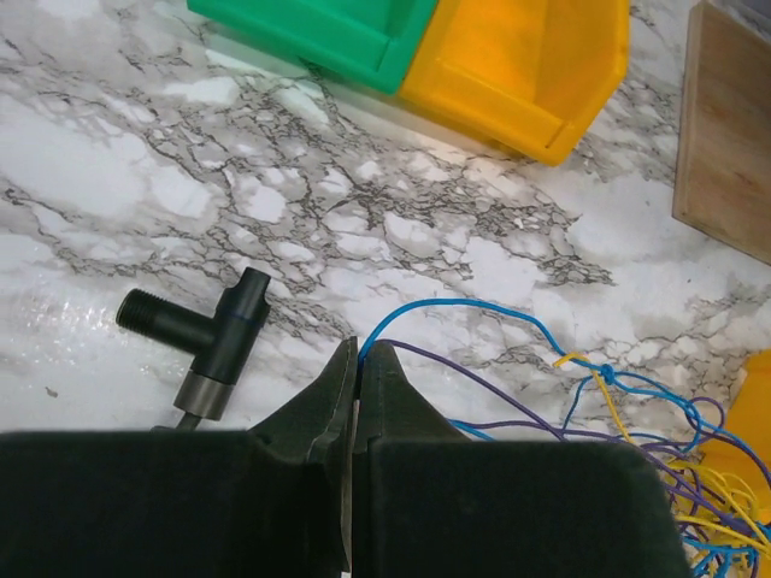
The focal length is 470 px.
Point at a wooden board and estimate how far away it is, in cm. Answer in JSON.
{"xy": [724, 161], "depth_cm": 40.3}
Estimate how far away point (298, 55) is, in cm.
29.1
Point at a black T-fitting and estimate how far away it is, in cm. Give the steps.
Location: (221, 340)
Endpoints: (127, 297), (249, 353)
Size in pixels = sqrt((249 - 127)^2 + (353 - 297)^2) = 134 px
Actual size: about 6.2 cm
Depth = focal length * actual size / size in pixels = 470 * 6.2 / 134 = 21.7 cm
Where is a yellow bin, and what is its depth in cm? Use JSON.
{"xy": [521, 72], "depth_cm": 34.8}
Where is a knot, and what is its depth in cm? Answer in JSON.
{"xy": [606, 370], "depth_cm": 33.2}
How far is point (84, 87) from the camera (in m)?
0.245
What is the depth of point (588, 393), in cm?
32.6
